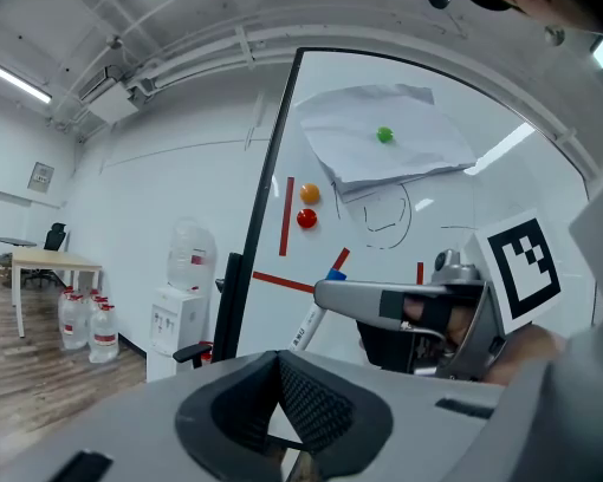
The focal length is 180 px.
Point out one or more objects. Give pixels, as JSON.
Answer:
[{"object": "marker", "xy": [315, 318]}]

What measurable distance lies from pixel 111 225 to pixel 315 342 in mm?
2601

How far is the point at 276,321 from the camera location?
0.248 metres

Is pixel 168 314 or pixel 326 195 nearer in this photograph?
pixel 326 195

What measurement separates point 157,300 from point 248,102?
1925 millimetres

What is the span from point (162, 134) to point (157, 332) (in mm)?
2163

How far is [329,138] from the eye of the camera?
0.296 m

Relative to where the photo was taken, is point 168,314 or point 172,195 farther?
point 172,195

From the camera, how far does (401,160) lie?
0.283 metres

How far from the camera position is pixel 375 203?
10.72 inches

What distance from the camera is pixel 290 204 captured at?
11.03 inches

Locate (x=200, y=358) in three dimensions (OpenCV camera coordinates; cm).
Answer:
(-51.6, 61.2, 71.4)

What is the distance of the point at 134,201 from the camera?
1452mm

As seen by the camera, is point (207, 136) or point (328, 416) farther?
point (207, 136)

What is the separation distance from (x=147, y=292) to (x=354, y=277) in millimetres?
1800

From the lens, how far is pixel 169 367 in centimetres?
80.2

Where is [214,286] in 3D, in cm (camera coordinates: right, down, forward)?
(-61.5, 31.8, 114.2)

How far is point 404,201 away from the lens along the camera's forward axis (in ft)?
0.889
